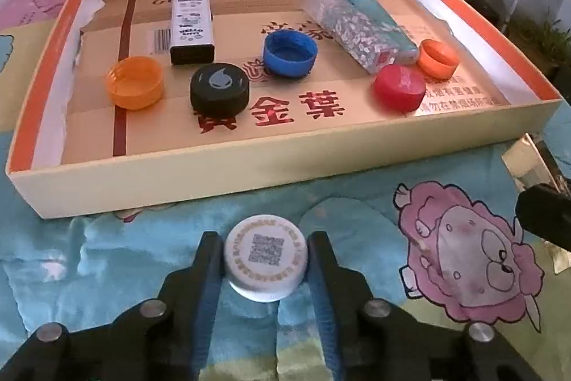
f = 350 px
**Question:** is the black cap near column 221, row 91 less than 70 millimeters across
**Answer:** yep

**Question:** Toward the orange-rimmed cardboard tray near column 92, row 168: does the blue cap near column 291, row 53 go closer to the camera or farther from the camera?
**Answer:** closer

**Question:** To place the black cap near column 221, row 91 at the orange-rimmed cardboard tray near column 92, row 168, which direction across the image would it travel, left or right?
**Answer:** left

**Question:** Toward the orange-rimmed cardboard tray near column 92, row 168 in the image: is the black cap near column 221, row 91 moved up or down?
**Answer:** down

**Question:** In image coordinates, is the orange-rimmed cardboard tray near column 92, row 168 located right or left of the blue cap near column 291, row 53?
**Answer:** left

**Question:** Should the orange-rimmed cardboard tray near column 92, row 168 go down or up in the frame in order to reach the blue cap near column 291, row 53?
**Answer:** up

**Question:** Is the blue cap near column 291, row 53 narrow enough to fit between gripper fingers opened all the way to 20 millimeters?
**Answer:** nope

